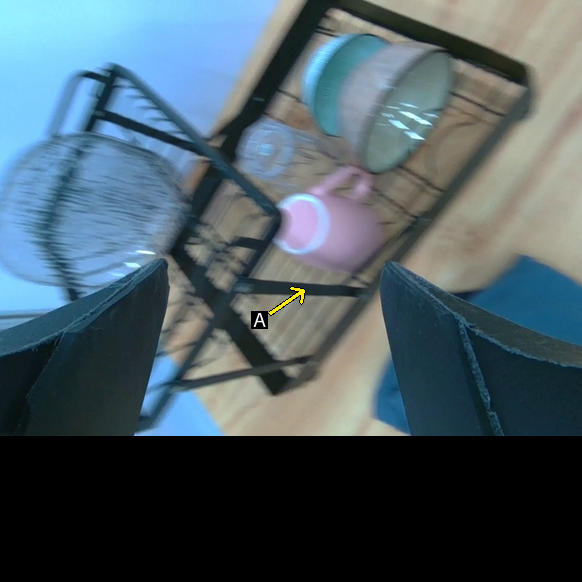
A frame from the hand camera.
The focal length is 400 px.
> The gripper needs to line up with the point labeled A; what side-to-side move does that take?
I'd say 22 millimetres to the right.
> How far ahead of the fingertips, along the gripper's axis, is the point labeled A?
About 86 millimetres along the axis.
